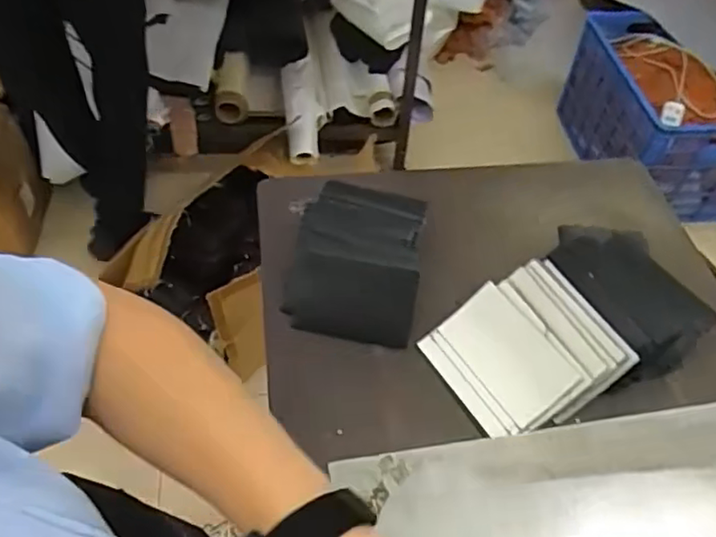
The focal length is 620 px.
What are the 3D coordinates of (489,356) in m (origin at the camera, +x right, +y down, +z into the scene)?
(0.106, 0.071, 0.498)

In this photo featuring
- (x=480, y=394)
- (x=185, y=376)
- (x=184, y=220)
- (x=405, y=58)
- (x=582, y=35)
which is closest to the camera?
(x=185, y=376)

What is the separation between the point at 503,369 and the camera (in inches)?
19.28

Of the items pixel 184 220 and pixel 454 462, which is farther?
pixel 184 220

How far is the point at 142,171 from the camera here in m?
1.968

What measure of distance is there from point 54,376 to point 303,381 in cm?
22.8

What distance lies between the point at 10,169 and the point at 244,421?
160.7 cm

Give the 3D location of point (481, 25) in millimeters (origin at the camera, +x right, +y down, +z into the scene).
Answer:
(502, -990, 2522)

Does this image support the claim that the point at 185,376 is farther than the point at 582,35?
No

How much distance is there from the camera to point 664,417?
18.25 inches

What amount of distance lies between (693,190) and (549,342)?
5.761ft

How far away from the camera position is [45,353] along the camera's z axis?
296 mm

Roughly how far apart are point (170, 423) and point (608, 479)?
300 mm

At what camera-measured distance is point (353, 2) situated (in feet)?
6.394

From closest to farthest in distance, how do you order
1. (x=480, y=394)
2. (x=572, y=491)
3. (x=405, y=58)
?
(x=572, y=491), (x=480, y=394), (x=405, y=58)

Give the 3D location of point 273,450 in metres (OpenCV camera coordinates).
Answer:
(-0.046, 0.099, 0.335)

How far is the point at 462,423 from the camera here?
48.4 cm

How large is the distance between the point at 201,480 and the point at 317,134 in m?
1.694

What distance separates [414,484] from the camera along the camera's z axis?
42.3 centimetres

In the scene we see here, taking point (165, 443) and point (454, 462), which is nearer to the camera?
point (165, 443)

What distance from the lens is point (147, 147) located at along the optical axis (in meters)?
1.895

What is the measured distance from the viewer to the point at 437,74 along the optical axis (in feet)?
8.564

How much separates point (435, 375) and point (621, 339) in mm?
146
